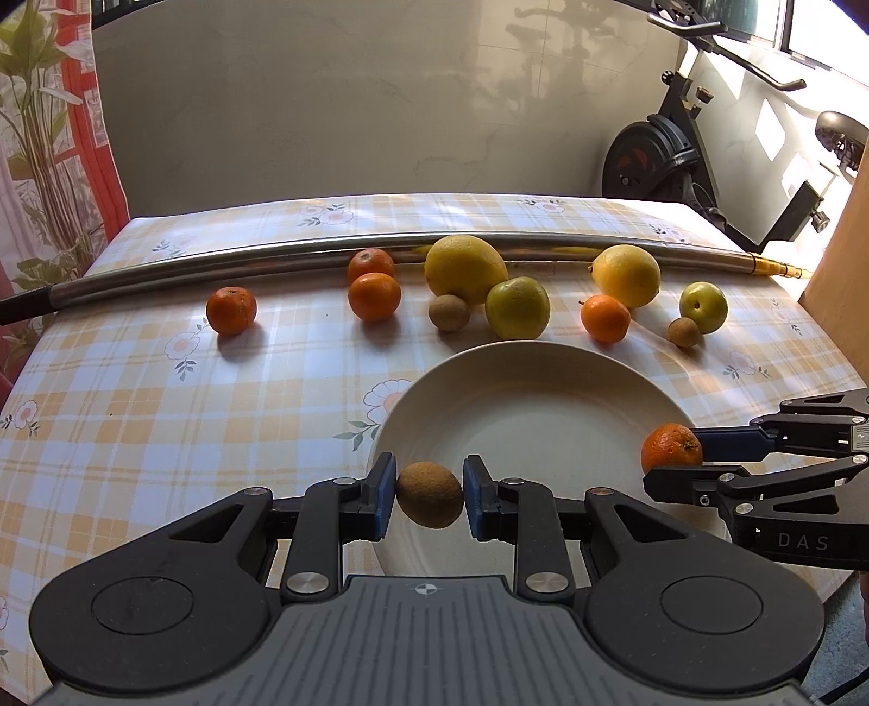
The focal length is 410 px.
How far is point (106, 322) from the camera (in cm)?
29.3
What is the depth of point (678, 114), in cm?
88.7
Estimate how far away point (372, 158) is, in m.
1.31
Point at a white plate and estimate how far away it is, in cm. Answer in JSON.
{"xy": [522, 413], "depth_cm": 24.4}
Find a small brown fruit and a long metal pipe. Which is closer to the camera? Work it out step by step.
Small brown fruit: at (429, 495), depth ~ 13.2 cm
Long metal pipe: at (218, 269), depth ~ 32.3 cm
Compare the depths: 13.2 < 32.3
Answer: small brown fruit
